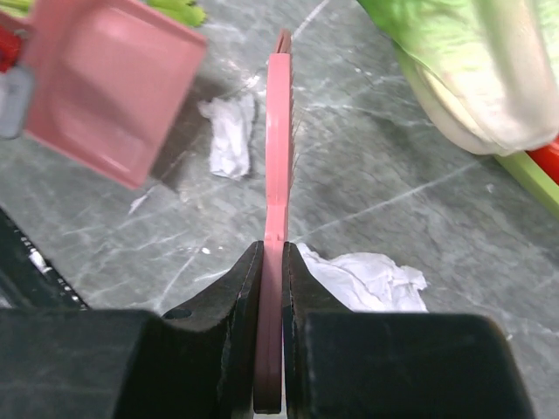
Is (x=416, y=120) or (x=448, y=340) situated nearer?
(x=448, y=340)

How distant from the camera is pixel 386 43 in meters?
0.319

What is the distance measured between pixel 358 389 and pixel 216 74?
35.1 cm

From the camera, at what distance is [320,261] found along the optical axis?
0.312m

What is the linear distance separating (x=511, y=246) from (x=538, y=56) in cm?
20.0

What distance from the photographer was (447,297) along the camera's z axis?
1.025ft

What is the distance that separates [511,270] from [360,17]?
0.271 meters

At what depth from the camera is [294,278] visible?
10.1 centimetres

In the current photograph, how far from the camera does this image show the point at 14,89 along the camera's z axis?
178 millimetres

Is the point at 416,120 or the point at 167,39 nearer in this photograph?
the point at 167,39

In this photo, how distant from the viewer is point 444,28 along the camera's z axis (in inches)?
6.79

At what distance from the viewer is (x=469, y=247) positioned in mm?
310

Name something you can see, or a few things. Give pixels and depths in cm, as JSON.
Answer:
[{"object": "dustpan", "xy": [109, 97], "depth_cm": 30.1}, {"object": "brush", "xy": [279, 131], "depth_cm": 13.7}]

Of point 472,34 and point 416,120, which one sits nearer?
point 472,34

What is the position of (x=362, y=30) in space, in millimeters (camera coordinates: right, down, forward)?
(72, -168, 322)

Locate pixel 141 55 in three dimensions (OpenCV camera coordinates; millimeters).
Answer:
(-125, -131, 294)

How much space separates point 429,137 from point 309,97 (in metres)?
0.117

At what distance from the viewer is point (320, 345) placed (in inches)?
1.29
